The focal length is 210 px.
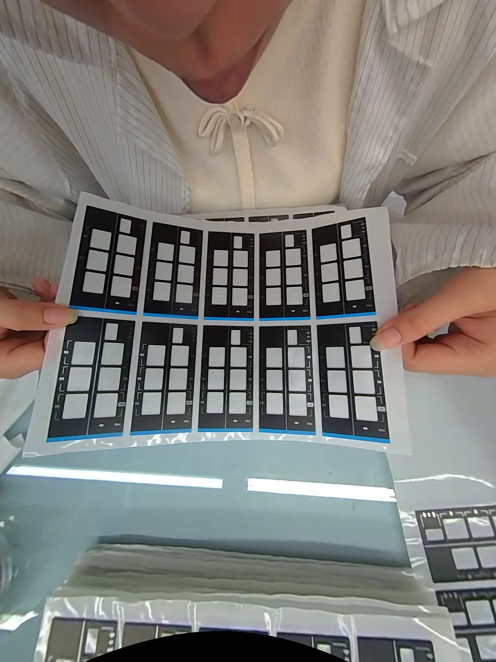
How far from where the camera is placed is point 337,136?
19.1 centimetres

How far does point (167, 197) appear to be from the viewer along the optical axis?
0.746 feet

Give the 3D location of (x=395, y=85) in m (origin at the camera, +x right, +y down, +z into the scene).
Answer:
(0.109, -0.182, 0.156)

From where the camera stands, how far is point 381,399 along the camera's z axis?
158 mm

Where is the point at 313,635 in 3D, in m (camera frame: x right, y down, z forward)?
(0.042, 0.195, 0.135)

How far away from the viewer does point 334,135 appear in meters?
0.189

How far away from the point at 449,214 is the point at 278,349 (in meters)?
0.210

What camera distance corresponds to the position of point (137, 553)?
173mm

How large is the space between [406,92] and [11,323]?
0.323 m

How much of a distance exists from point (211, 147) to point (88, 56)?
96 millimetres

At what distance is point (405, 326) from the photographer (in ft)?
0.489

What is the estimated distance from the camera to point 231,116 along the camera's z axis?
17.2cm

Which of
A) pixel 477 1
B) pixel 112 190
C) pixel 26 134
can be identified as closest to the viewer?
pixel 477 1

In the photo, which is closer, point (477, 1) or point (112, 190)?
point (477, 1)

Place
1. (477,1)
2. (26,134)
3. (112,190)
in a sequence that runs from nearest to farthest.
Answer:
1. (477,1)
2. (26,134)
3. (112,190)

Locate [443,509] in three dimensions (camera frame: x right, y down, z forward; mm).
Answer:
(161, 148, 173)

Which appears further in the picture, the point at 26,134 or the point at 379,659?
the point at 26,134

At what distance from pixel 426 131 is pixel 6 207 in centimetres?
41.5

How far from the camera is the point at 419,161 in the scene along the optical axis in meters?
0.230

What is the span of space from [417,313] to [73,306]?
249 millimetres

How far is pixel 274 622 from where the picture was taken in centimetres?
13.7

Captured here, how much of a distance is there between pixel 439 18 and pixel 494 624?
1.368 feet

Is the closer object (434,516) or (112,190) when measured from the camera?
(434,516)
